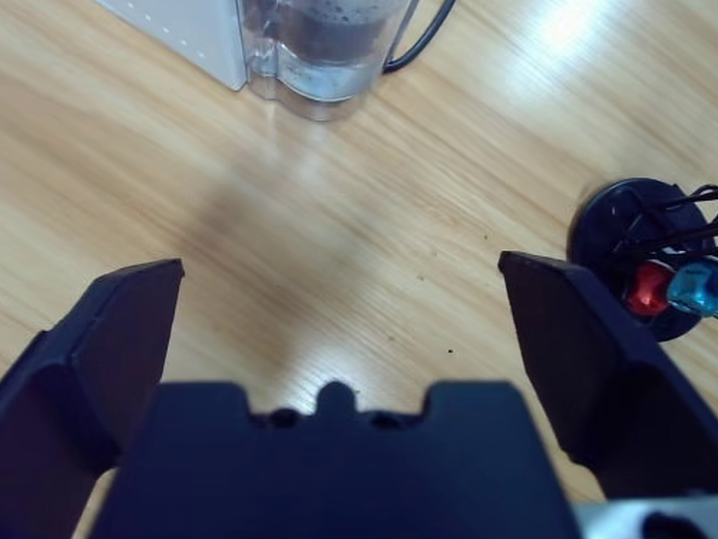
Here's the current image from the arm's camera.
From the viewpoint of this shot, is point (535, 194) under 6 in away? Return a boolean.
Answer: False
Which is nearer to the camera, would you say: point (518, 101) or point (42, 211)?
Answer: Point (42, 211).
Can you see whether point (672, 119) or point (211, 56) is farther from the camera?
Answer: Point (672, 119).
